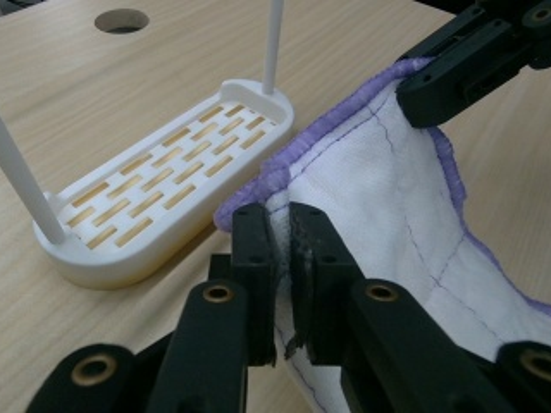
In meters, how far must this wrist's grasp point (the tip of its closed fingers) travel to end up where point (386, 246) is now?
0.039

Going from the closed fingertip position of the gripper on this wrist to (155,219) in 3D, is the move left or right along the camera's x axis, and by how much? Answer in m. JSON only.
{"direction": "left", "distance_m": 0.062}

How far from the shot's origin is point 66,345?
154 millimetres

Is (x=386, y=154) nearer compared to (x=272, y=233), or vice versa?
(x=272, y=233)

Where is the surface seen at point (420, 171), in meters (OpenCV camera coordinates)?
(0.055, -0.014, 0.148)

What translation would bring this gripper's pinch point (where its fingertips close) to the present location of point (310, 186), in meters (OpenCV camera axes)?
(0.010, -0.013, 0.004)

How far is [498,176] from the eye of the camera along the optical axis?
0.844 ft

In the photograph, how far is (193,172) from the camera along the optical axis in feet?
0.698

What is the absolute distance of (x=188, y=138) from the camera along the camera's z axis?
8.91 inches

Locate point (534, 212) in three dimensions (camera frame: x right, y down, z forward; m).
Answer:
(0.158, 0.004, 0.241)

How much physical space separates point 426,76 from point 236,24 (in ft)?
0.853

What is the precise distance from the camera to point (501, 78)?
5.28 inches

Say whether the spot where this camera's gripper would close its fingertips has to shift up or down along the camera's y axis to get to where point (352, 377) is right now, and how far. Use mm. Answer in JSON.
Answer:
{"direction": "down", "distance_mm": 25}

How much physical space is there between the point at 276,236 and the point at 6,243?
0.161 meters

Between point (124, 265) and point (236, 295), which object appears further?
point (124, 265)

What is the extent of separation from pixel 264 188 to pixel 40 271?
0.134 m

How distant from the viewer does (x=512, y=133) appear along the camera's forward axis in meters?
0.289

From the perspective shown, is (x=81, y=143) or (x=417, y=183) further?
(x=81, y=143)

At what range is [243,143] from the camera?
22.9 centimetres

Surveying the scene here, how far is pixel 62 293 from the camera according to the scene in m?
0.168

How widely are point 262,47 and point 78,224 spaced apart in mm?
228

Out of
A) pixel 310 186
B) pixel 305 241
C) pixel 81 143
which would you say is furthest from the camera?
pixel 81 143

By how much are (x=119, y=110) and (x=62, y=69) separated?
0.239 ft

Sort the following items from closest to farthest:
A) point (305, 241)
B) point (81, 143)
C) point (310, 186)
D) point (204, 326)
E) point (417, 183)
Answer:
point (204, 326) < point (305, 241) < point (310, 186) < point (417, 183) < point (81, 143)

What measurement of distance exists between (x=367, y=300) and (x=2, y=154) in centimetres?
12.0

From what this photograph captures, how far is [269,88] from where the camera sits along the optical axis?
0.778 feet

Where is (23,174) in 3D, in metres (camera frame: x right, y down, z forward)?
(-0.089, -0.011, 0.124)
